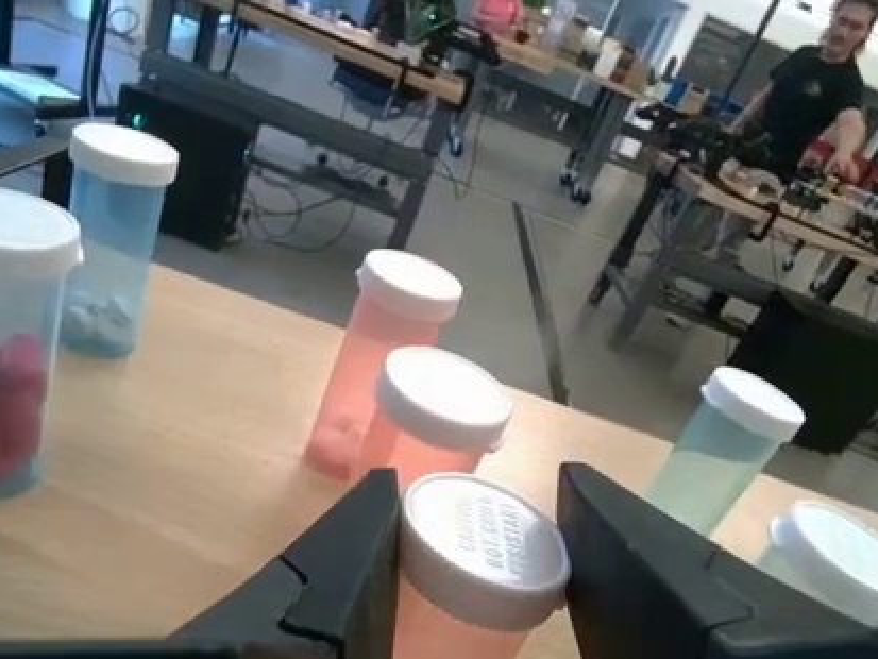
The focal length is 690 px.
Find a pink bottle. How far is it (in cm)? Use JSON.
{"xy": [411, 290], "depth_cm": 16.7}
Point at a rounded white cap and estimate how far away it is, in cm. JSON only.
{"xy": [122, 154], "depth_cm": 17.7}
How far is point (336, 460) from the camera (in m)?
0.198
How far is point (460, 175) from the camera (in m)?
4.867
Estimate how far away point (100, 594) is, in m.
0.140
